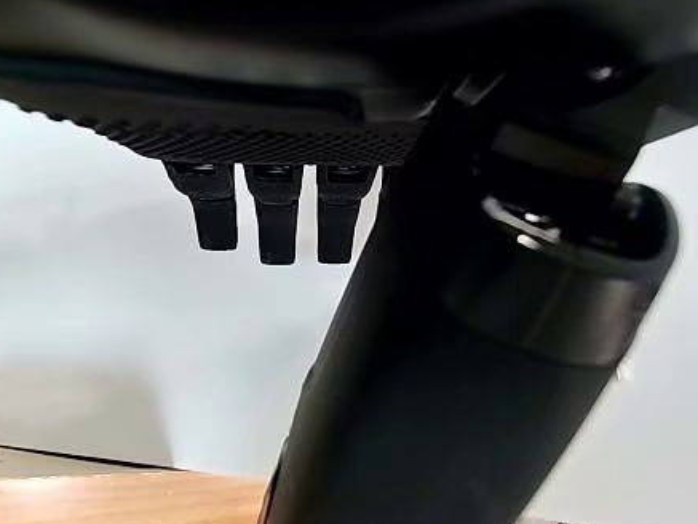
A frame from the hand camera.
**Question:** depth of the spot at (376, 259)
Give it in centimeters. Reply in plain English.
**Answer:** That's 7.4 cm.

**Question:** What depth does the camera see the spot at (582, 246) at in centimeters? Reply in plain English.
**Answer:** 6.4 cm.

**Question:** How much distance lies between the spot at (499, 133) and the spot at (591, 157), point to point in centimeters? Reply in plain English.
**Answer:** About 1.3 cm apart.

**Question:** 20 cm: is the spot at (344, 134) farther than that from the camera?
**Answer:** no

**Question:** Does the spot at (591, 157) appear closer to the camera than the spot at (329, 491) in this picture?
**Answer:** yes

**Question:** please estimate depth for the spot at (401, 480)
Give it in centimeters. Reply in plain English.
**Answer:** That's 8.4 cm.

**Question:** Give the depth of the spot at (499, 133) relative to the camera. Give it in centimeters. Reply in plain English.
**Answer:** Around 6.5 cm.

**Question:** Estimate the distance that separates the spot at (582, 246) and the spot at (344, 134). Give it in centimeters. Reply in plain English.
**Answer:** That's roughly 3.7 cm.

